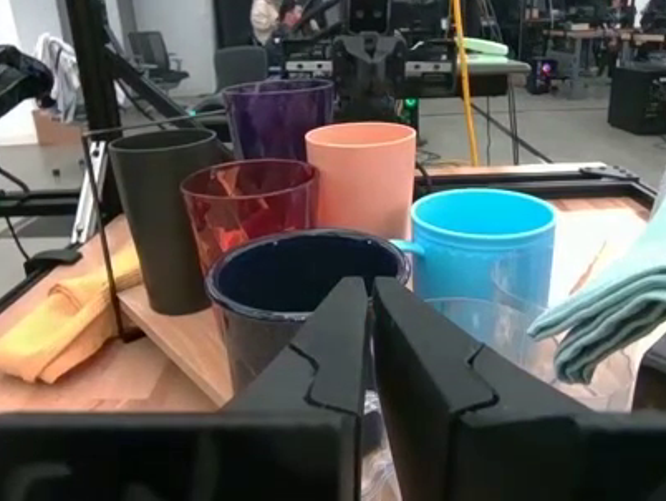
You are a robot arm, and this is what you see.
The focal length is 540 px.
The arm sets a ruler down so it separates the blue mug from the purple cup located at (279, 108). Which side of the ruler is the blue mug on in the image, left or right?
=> right
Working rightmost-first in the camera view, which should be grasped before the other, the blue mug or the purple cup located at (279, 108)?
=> the blue mug
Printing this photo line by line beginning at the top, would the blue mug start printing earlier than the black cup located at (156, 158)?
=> no
